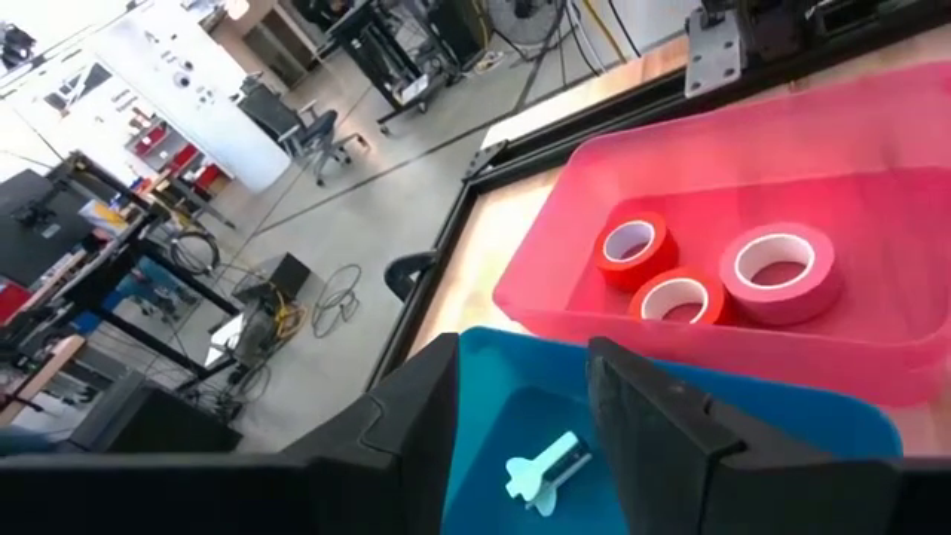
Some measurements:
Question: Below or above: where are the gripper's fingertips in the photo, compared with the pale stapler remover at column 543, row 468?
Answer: Above.

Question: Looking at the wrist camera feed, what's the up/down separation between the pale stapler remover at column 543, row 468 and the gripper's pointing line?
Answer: 6.1 inches down.

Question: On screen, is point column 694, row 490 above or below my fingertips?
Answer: Below.

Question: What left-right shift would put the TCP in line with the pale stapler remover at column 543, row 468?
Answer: 1.1 inches right.

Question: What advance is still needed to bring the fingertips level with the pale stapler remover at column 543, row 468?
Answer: Roughly 5.3 inches.

